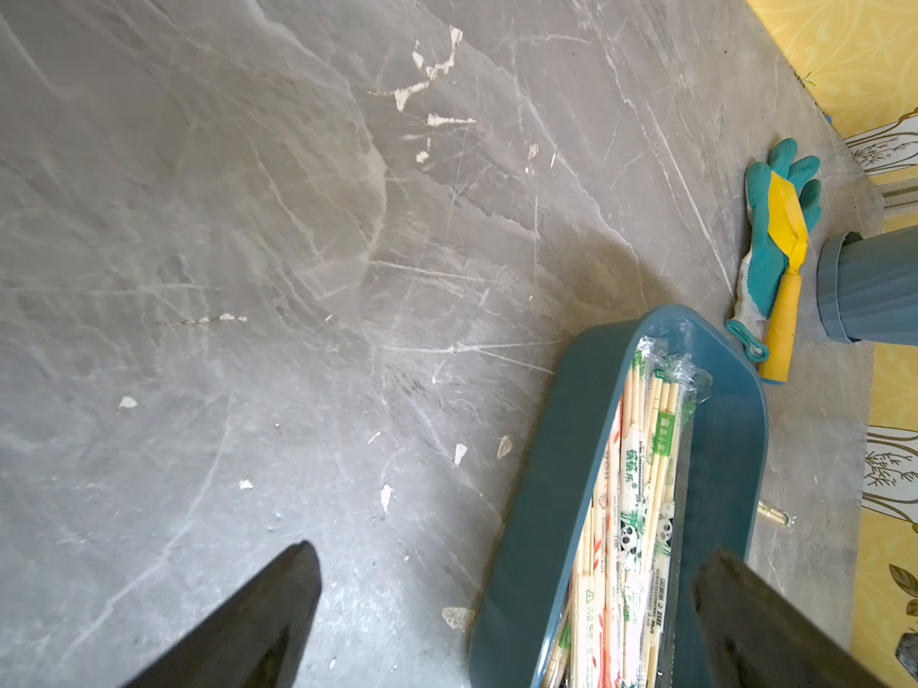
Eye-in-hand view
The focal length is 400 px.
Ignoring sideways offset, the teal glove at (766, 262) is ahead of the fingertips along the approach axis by 30.9 cm.
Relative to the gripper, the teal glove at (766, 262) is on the right.
